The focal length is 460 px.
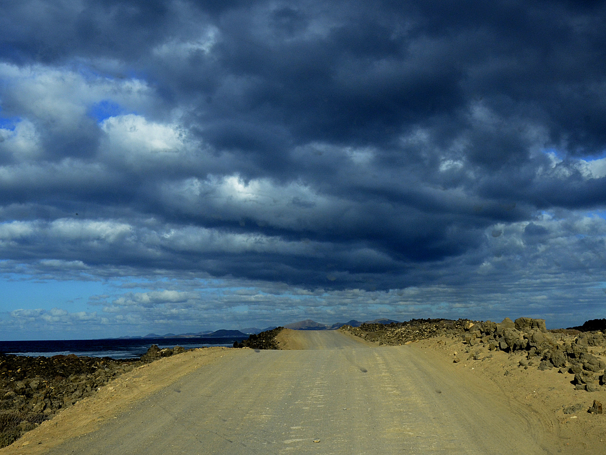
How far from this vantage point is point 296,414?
11.9m

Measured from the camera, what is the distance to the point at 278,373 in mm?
17905

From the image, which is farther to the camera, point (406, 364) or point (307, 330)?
point (307, 330)

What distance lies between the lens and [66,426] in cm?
1239

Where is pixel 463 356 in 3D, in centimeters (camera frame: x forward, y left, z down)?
(1960, -686, 553)

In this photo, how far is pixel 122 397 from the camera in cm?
1519

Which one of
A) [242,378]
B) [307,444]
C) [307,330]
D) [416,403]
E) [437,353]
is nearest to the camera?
[307,444]

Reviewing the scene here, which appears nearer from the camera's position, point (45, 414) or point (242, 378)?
point (45, 414)

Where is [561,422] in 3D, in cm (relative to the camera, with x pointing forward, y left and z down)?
(1072, -605, 457)

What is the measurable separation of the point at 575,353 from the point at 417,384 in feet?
16.5

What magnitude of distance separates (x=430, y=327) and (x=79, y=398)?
142 ft

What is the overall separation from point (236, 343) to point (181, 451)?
38266 millimetres

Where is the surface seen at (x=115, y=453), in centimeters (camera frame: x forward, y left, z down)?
(952, 380, 461)

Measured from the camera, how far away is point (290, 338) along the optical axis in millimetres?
57366

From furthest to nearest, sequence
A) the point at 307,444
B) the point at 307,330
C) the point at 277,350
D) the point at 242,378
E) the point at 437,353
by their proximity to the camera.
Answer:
the point at 307,330 → the point at 277,350 → the point at 437,353 → the point at 242,378 → the point at 307,444

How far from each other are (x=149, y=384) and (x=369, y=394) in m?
8.16

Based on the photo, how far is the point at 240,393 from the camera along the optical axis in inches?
583

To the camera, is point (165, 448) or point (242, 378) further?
point (242, 378)

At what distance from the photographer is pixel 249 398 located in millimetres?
14045

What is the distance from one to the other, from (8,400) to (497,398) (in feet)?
54.5

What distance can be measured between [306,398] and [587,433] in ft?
23.7

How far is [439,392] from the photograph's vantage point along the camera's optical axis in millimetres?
13883

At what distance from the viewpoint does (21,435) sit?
12181 mm
